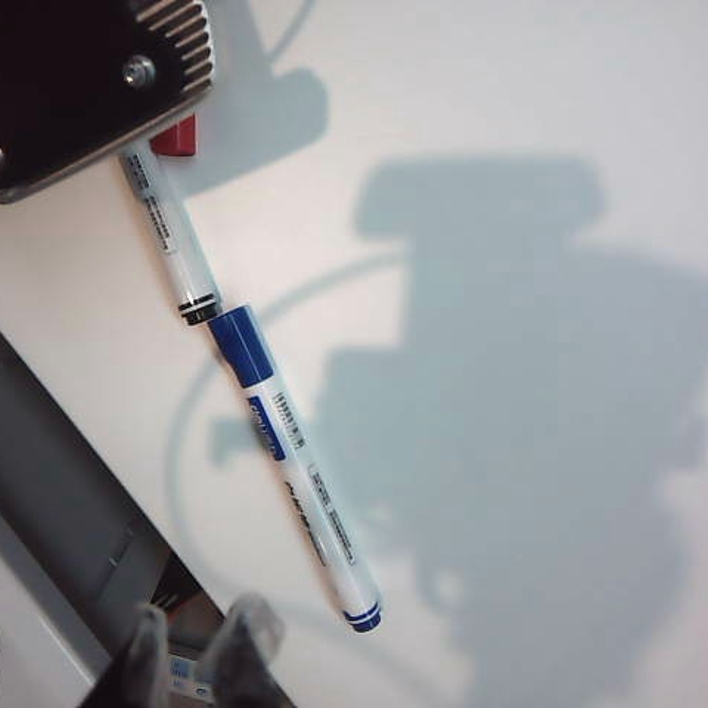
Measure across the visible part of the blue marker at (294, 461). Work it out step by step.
Physical span ≈ 14.8 cm
Edges: (227, 313), (371, 629)
Apparent span = √((371 − 227)² + (629 − 313)²) = 347 px
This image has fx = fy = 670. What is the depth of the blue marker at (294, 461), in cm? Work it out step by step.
Distance = focal length × physical span ÷ apparent span = 670 × 14.8 ÷ 347 = 28.6 cm
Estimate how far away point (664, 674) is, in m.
0.280
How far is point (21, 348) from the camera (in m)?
0.296
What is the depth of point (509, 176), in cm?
25.5
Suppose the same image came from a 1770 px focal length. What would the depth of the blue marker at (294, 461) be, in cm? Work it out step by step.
Distance = focal length × physical span ÷ apparent span = 1770 × 14.8 ÷ 347 = 75.5 cm
